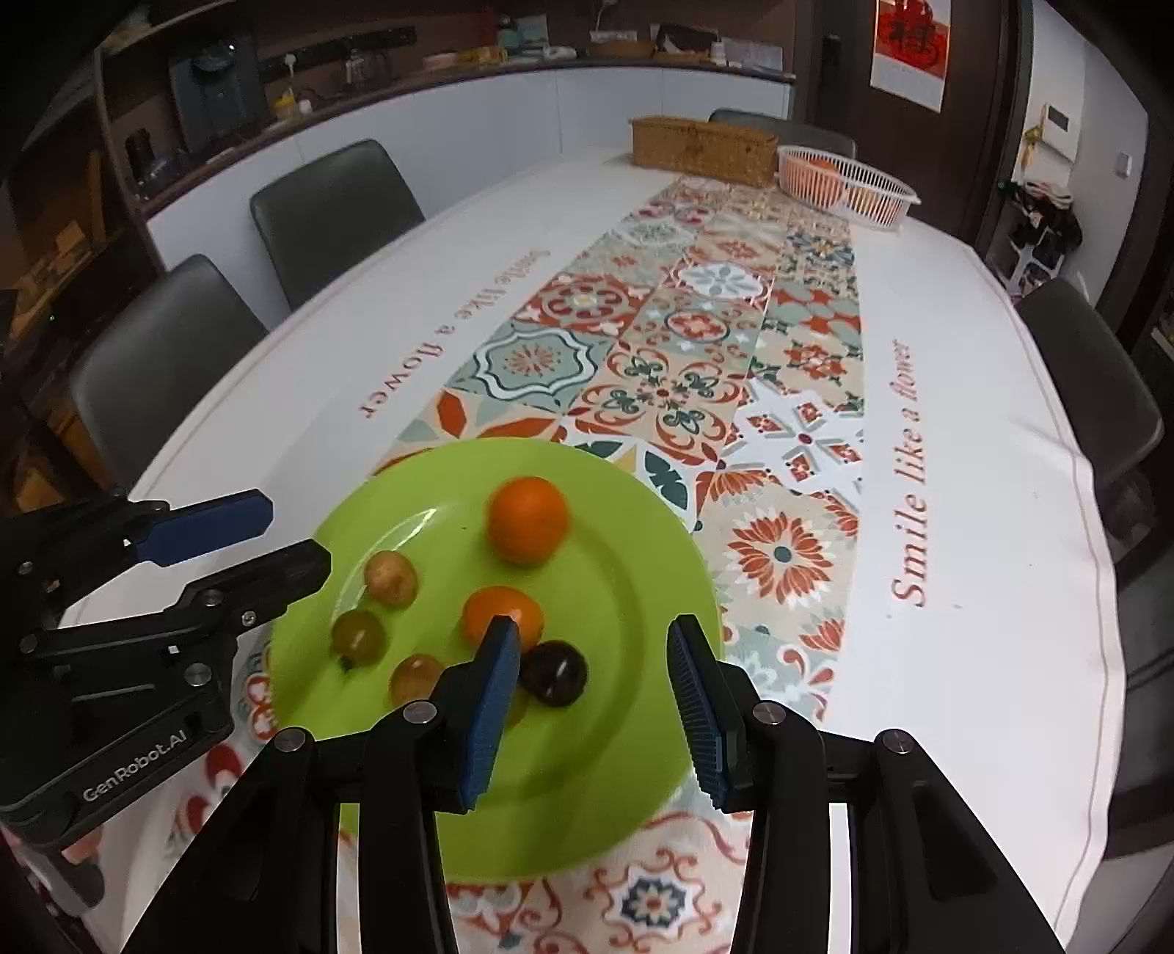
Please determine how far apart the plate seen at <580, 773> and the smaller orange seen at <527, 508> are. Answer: 118 millimetres
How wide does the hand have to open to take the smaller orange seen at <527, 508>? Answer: 38 millimetres
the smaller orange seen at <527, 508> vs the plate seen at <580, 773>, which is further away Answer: the smaller orange
